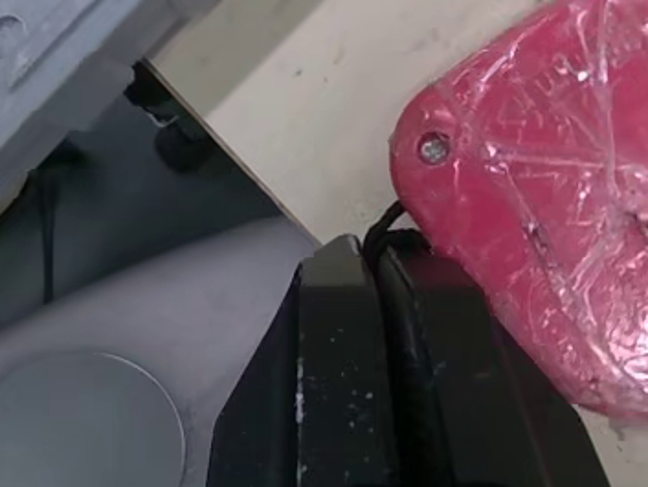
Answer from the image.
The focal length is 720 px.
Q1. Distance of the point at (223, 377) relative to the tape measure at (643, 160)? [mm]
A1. That's roughly 151 millimeters.

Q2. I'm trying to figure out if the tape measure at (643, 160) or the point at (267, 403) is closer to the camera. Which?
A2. The point at (267, 403).

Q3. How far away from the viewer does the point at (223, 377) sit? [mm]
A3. Estimated at 213 millimeters.

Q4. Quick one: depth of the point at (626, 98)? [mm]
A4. It's roughly 89 millimeters from the lens.

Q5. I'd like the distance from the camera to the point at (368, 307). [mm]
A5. Its depth is about 77 millimeters.

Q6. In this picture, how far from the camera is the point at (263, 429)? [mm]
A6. About 63 millimeters.

